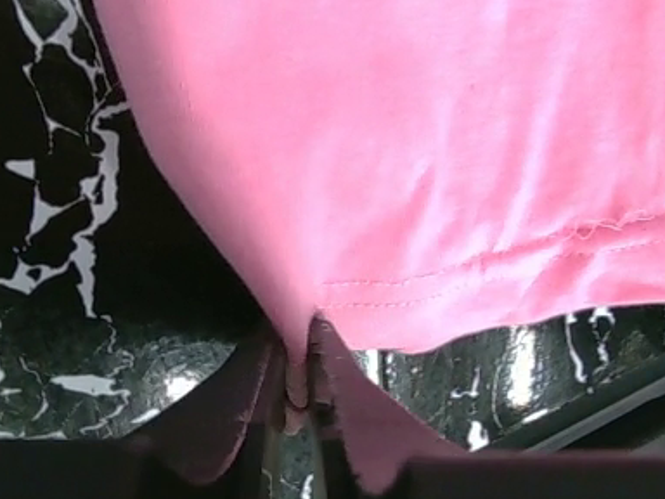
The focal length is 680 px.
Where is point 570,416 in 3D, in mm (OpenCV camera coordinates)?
(82, 58, 237)

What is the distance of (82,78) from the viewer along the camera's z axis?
10.9cm

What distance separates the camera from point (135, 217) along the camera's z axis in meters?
0.124

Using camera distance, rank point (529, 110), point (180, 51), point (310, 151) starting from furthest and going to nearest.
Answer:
1. point (529, 110)
2. point (310, 151)
3. point (180, 51)

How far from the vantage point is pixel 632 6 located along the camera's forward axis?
0.155 metres

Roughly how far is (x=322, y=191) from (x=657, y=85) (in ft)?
0.294

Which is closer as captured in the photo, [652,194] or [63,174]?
[63,174]

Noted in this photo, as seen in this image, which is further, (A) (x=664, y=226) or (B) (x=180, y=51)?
(A) (x=664, y=226)

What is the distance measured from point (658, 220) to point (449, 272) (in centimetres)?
6.8

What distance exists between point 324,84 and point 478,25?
0.036 metres

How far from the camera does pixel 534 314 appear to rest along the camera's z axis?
7.27 inches

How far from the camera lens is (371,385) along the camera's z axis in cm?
10.4

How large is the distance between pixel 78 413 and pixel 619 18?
0.482 ft

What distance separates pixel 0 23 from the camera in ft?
0.329

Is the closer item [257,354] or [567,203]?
[257,354]

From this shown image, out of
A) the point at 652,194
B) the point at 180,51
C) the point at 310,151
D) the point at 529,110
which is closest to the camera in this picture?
the point at 180,51

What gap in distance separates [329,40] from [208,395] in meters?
0.070

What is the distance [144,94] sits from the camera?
0.115 meters

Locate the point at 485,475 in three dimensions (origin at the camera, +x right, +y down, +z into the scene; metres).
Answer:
(0.008, 0.011, 0.034)

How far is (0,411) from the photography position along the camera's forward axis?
0.420 feet

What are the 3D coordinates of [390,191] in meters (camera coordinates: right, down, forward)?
(0.012, -0.013, 0.148)

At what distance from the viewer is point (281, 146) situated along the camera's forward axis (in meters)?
0.132
